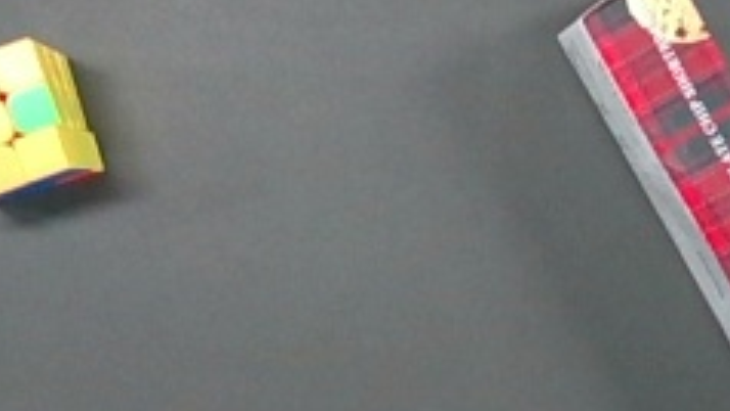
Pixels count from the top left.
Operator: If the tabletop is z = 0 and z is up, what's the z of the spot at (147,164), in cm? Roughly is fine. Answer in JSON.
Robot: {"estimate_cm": 0}
